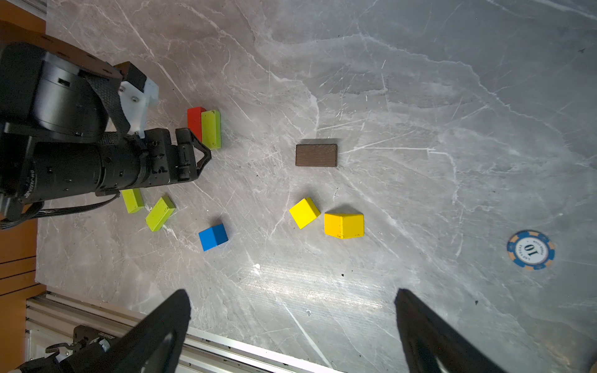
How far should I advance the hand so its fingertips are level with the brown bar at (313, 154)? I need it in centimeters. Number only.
22.4
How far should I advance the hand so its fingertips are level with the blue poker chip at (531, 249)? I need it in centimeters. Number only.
11.2
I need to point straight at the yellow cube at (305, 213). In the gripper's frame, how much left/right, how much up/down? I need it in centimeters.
right 2.2, then down 7.9
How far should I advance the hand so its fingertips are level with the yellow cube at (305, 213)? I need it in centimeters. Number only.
17.7
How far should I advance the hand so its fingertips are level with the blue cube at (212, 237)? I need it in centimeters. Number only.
20.2
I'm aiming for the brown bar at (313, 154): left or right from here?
right
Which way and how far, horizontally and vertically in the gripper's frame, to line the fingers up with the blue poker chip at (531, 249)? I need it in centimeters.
right 27.0, then down 8.2
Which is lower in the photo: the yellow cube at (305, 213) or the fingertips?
the fingertips
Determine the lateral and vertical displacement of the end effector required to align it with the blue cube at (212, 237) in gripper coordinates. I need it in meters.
left 0.124, then down 0.140
